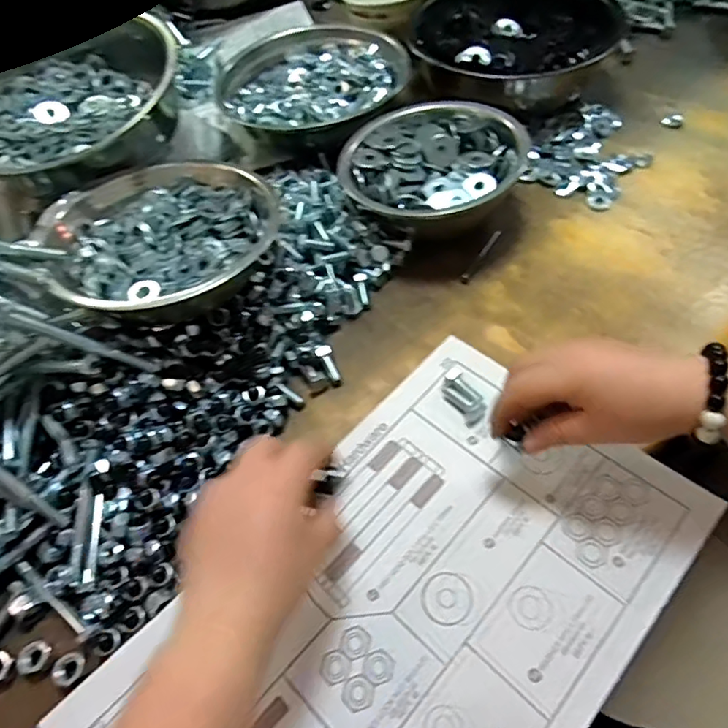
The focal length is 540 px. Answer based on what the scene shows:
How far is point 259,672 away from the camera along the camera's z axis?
0.245 meters

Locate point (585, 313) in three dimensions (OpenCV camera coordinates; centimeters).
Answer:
(19.1, -4.3, 46.5)

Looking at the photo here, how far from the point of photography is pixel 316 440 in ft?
1.381

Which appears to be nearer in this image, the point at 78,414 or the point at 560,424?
the point at 560,424

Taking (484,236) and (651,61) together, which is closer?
(484,236)

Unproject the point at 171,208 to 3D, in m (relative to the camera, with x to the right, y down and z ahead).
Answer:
(-0.164, -0.132, 0.460)

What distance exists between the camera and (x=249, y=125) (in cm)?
59.9

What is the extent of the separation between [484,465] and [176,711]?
24.2 cm

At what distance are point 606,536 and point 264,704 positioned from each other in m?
0.232

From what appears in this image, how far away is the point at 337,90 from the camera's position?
0.646m

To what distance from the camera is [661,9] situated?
2.410 feet

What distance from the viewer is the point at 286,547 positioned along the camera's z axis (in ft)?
0.880

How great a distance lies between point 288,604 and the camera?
0.262 m

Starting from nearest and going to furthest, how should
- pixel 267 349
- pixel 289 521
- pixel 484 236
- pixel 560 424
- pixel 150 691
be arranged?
pixel 150 691
pixel 289 521
pixel 560 424
pixel 267 349
pixel 484 236

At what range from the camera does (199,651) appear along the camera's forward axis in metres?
0.236

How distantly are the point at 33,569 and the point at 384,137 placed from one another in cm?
47.5

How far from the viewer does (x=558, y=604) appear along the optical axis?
1.081 feet

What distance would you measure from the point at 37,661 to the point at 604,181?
63.0 cm

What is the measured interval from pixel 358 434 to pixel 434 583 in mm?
119

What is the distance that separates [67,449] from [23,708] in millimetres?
164

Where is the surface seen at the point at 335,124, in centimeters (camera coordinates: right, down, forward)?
(-3.2, -26.8, 60.5)

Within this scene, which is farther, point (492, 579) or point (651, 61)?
point (651, 61)

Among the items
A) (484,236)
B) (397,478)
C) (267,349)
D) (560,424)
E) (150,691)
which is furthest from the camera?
(484,236)
